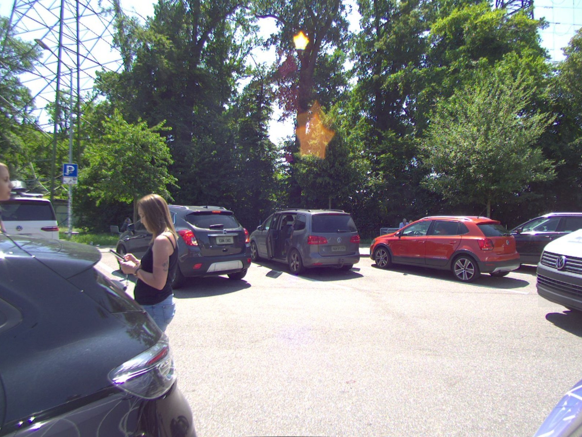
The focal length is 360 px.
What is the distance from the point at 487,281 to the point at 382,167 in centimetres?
1785

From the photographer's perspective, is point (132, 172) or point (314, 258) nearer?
point (314, 258)

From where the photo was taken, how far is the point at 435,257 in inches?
354

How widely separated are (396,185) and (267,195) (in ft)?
33.7

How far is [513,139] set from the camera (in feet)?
51.3

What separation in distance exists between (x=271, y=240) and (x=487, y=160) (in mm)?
12243

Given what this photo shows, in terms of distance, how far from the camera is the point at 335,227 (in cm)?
926

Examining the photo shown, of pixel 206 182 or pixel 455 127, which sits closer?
pixel 455 127

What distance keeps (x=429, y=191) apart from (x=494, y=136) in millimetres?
6127

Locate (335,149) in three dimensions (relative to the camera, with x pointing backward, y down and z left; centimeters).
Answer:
(-1847, -339, -226)

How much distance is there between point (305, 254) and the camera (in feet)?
29.0

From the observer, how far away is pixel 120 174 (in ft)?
56.0

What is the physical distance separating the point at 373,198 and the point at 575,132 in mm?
11999

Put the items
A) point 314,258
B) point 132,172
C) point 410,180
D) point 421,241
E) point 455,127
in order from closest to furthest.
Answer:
point 314,258
point 421,241
point 132,172
point 455,127
point 410,180

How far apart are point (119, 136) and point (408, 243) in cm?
1527

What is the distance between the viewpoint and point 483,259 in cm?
792

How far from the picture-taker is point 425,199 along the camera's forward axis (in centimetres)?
2357

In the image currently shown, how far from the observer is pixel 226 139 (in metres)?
30.0

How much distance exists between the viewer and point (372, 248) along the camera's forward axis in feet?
35.4

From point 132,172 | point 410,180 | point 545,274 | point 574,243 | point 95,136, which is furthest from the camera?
point 95,136

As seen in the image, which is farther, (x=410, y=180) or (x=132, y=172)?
(x=410, y=180)

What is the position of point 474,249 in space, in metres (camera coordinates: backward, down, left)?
(-8.15, 0.66, -4.13)

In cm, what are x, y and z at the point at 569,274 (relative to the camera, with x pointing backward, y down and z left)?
(-483, 72, -370)
